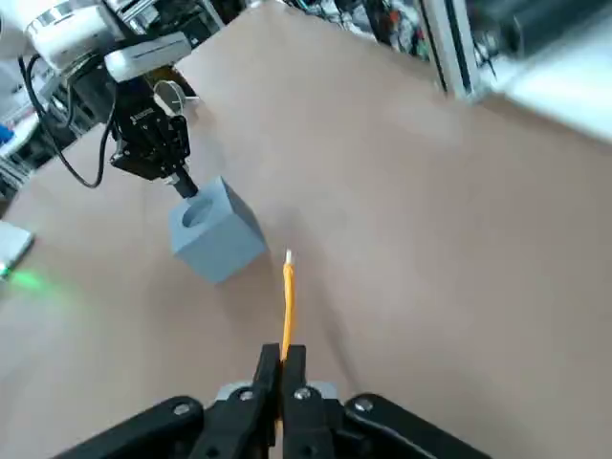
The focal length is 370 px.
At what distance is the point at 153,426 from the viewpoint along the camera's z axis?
0.09 meters

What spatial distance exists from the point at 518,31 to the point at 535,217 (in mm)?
262

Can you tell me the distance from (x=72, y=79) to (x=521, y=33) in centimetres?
51.7

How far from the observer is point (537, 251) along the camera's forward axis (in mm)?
313

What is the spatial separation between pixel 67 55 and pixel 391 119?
0.39 meters

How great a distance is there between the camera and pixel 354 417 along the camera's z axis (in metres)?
0.10

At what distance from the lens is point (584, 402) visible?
0.24m

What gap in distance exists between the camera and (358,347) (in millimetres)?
339

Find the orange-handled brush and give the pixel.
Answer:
(289, 308)

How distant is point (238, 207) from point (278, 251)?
7.6cm

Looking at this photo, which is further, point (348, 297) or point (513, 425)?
point (348, 297)

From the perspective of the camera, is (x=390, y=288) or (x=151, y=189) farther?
(x=151, y=189)

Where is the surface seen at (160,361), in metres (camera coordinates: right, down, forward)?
(-0.182, 0.162, 0.455)

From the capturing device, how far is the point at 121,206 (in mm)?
815

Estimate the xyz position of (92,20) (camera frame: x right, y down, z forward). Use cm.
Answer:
(-21.3, -20.8, 36.3)

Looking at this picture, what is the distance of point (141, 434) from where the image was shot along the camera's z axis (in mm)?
91

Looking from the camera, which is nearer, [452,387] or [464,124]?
[452,387]

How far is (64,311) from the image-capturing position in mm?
652
